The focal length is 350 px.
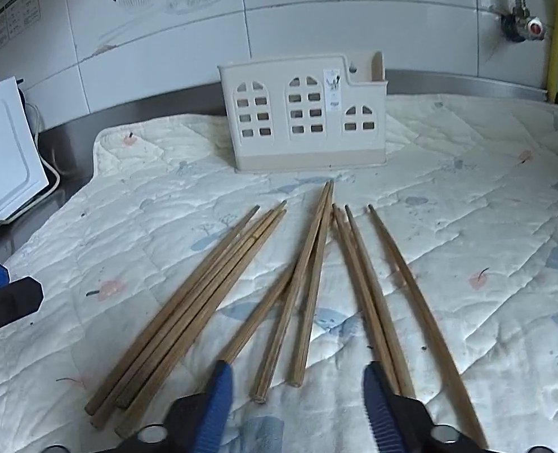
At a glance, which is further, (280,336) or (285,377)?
(280,336)

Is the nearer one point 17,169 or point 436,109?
point 436,109

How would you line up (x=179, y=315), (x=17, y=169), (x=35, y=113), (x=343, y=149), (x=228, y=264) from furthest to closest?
1. (x=35, y=113)
2. (x=17, y=169)
3. (x=343, y=149)
4. (x=228, y=264)
5. (x=179, y=315)

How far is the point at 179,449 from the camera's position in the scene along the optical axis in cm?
6.8

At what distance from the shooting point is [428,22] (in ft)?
1.295

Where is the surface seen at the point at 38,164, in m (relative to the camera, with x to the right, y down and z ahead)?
(-0.464, -0.140, 0.548)

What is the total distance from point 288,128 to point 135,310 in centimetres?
26.8

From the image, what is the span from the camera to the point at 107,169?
1.833 feet

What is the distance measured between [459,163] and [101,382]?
17.94 inches

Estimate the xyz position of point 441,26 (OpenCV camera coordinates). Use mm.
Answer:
(220, -294, 393)

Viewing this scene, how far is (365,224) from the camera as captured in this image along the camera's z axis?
0.298m

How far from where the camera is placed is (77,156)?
24.14 inches

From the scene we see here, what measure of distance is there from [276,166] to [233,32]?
233 millimetres

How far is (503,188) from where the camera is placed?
0.338 m

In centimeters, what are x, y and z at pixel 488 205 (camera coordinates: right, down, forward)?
(21.2, -2.9, 30.9)

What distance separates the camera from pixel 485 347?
0.549 feet

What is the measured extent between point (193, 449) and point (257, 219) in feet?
0.877

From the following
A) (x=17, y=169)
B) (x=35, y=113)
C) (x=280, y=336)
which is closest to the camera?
(x=280, y=336)

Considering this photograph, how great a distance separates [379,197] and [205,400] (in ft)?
0.961

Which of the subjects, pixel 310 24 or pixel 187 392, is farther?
pixel 310 24

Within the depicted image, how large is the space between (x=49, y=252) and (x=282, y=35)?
0.420 metres

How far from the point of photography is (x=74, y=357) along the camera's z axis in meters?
0.203

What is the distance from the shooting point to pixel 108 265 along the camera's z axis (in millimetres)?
298
